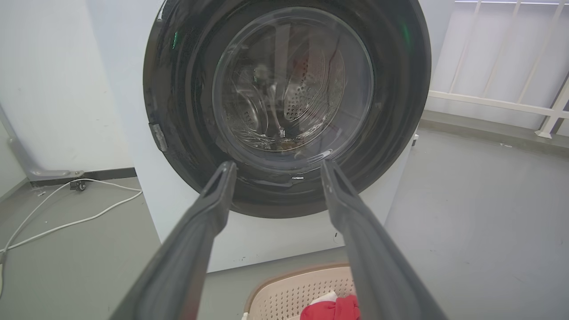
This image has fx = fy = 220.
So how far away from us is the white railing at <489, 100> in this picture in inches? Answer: 54.4 inches
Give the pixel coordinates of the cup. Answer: I'd need a view that shows the cup, and this one doesn't.
